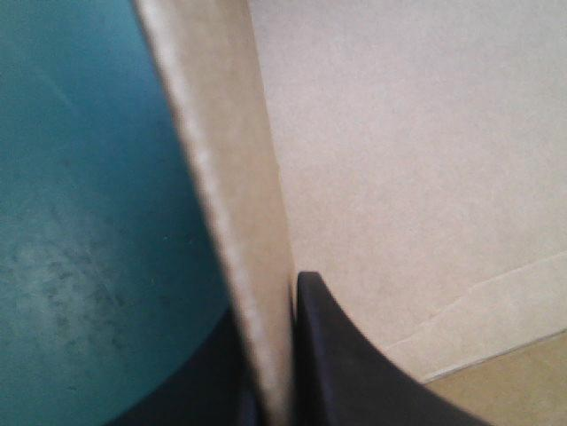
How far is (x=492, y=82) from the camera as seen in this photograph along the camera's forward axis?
0.178 metres

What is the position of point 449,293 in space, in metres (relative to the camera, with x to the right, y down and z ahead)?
(0.074, 0.045, 0.192)

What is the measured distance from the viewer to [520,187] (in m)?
0.186

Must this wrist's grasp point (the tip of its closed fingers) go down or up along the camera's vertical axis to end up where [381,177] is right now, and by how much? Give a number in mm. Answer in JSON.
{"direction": "up", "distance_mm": 37}

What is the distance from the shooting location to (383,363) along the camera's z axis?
0.246ft

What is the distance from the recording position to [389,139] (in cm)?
17.7

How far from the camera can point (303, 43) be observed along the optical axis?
16.8 cm

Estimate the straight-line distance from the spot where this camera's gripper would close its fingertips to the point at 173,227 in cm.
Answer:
7.3

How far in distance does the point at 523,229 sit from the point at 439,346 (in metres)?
0.062

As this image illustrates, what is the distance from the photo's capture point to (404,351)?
194mm

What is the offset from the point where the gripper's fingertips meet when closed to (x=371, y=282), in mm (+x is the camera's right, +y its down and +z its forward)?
(37, 7, 66)

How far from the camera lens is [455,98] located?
0.177 metres

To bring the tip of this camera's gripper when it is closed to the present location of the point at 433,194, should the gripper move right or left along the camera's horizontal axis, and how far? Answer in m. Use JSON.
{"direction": "right", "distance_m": 0.062}

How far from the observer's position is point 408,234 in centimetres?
18.5

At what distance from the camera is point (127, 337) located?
0.593 ft

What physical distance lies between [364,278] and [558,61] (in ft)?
0.388

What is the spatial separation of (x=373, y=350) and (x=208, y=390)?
30 mm

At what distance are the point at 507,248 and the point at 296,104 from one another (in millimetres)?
111

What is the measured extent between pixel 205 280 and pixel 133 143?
6.2 centimetres

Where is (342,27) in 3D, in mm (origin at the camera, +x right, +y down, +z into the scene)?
(24, -63, 168)

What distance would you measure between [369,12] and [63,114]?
12.1 centimetres

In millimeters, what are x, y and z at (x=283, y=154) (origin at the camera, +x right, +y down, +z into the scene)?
(2, -14, 173)
